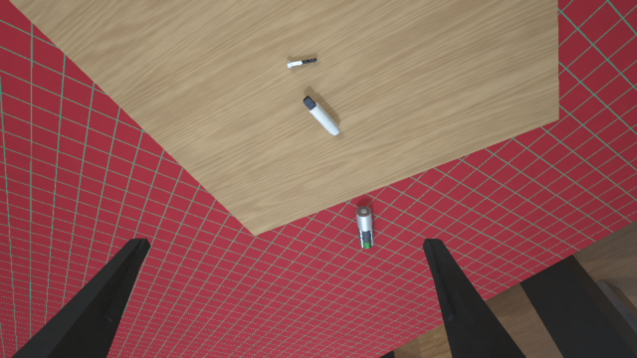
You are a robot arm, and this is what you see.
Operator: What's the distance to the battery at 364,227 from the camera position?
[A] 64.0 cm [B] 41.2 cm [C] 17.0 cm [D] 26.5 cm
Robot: [B]
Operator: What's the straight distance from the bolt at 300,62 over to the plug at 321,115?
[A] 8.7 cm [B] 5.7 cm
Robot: [B]
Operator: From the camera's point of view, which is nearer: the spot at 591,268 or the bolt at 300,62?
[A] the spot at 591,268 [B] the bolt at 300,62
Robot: [B]
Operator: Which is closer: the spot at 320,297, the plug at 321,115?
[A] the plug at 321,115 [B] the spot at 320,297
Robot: [A]
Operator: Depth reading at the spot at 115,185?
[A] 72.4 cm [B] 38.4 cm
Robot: [B]
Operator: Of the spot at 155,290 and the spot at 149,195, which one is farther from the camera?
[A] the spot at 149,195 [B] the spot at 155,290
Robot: [B]
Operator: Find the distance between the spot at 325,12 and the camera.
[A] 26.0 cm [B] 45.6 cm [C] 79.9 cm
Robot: [A]
